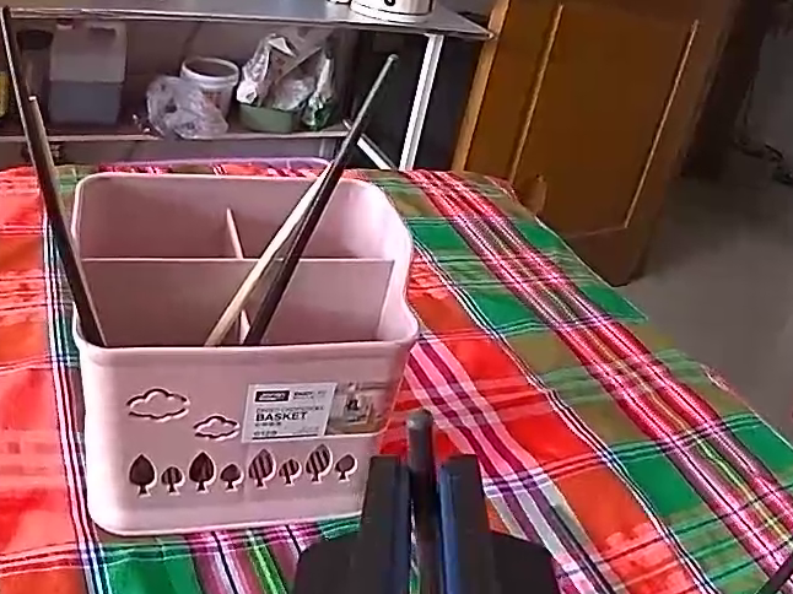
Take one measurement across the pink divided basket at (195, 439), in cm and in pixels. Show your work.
True size ≈ 13.8 cm
Edge pixels: (80, 355), (413, 341)
Size in the image = √((413 − 80)² + (355 − 341)²) = 333 px
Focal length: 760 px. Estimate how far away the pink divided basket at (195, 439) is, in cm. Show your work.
Distance from the camera = focal length × true size ÷ size in the image = 760 × 13.8 ÷ 333 = 31.5 cm
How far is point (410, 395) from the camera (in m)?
0.46
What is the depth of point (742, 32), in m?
3.15
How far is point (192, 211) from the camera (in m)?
0.35
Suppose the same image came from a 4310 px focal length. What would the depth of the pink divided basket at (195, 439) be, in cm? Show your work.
Distance from the camera = focal length × true size ÷ size in the image = 4310 × 13.8 ÷ 333 = 178.6 cm
